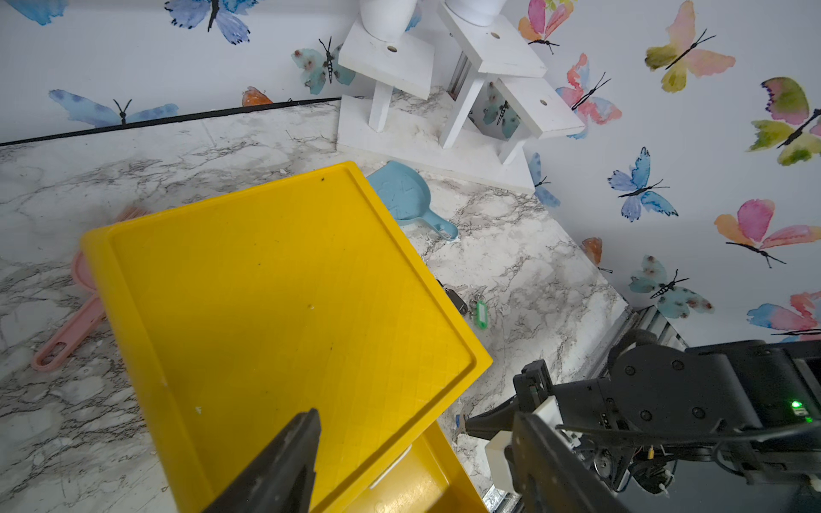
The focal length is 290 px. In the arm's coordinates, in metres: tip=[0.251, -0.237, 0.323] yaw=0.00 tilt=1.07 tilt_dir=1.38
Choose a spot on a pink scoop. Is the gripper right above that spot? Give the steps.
Pink scoop: at (75, 319)
Spot straight below the gripper: (364, 439)
Error right in the image ≈ -0.291 m
Error up in the image ≈ 0.113 m
Image right, in the arm's axes = (cos(yaw), sin(yaw)) = (cos(0.00), sin(0.00)) = (1.000, 0.000)
Image up, in the arm's axes = (-sin(yaw), cos(yaw)) = (0.000, 1.000)
Move = error right × image right + error up × image up = -0.291 × (1.000, 0.000) + 0.113 × (0.000, 1.000) = (-0.291, 0.113) m
New position = tip + move = (0.251, -0.237) + (-0.291, 0.113) = (-0.040, -0.124) m
Distance to move = √((-0.291)² + 0.113²) = 0.312 m
Lined up (within 0.02 m)? 0.312 ≥ 0.02, so no
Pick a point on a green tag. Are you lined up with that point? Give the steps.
Green tag: at (482, 308)
Spot straight below the gripper: (364, 439)
Error right in the image ≈ 0.226 m
Error up in the image ≈ 0.196 m
Image right, in the arm's axes = (cos(yaw), sin(yaw)) = (cos(0.00), sin(0.00)) = (1.000, 0.000)
Image up, in the arm's axes = (-sin(yaw), cos(yaw)) = (0.000, 1.000)
Move = error right × image right + error up × image up = 0.226 × (1.000, 0.000) + 0.196 × (0.000, 1.000) = (0.226, 0.196) m
New position = tip + move = (0.251, -0.237) + (0.226, 0.196) = (0.477, -0.041) m
Distance to move = √(0.226² + 0.196²) = 0.299 m
Lined up (within 0.02 m)? 0.299 ≥ 0.02, so no
